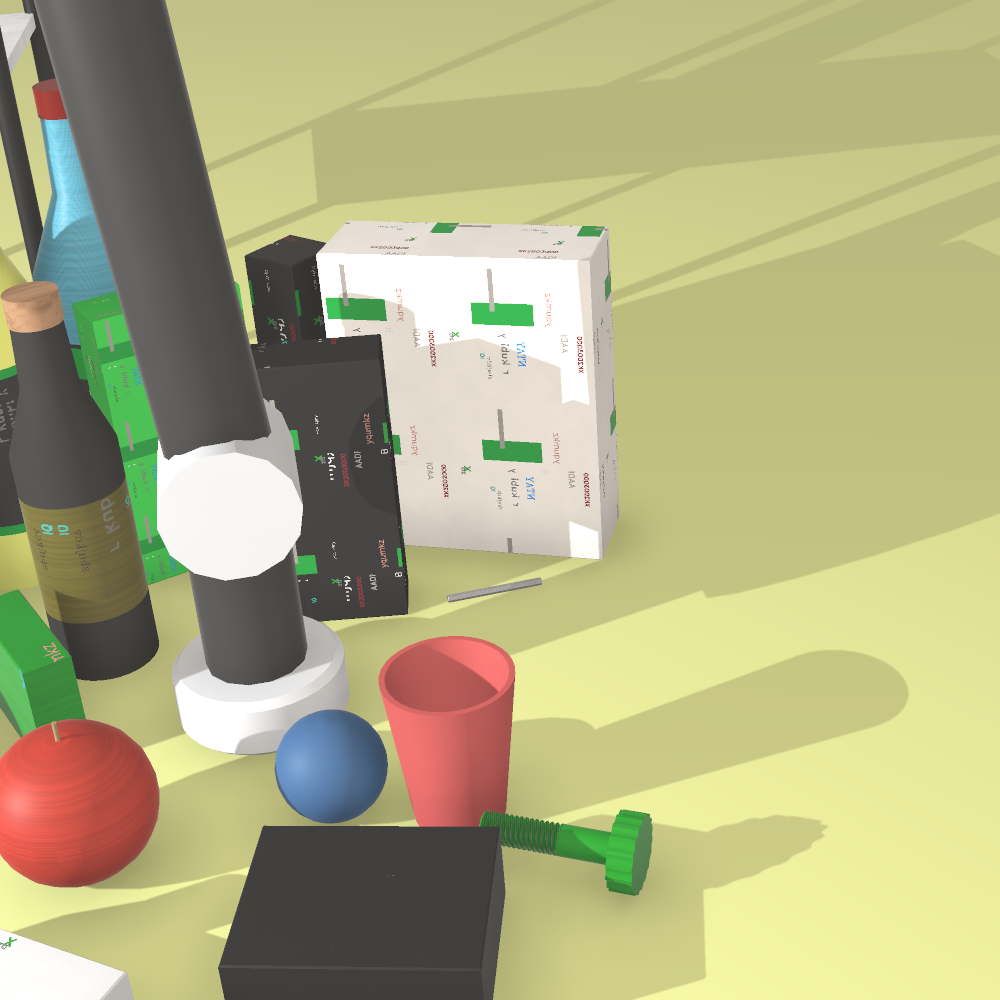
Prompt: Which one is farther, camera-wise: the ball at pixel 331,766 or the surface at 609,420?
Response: The surface at 609,420

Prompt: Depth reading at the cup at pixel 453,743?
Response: 78 cm

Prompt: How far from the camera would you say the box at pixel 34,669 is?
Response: 85 cm

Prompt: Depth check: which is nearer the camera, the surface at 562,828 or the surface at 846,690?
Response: The surface at 562,828

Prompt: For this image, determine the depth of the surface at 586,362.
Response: 98 cm

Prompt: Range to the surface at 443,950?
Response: 70 cm

